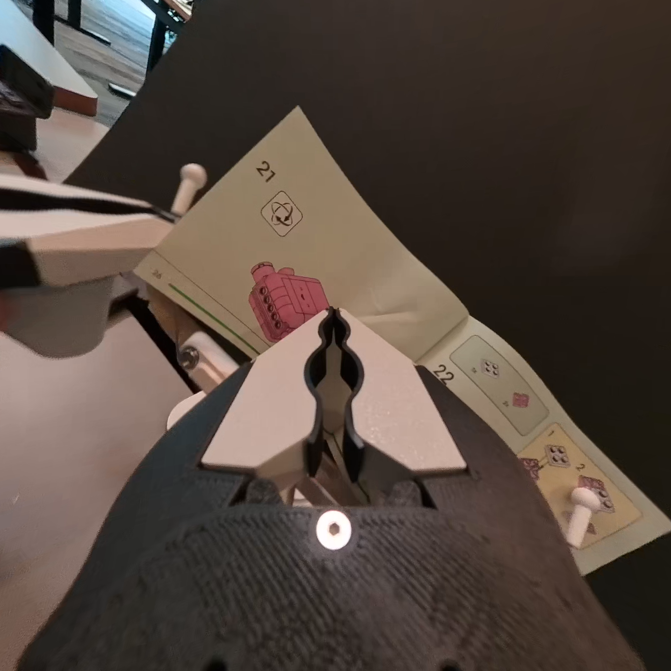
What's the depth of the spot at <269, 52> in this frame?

roughly 0.130 m

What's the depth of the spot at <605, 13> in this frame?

roughly 0.113 m

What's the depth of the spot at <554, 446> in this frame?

roughly 0.143 m

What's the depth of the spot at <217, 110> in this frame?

roughly 0.136 m

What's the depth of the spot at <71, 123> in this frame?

roughly 0.463 m

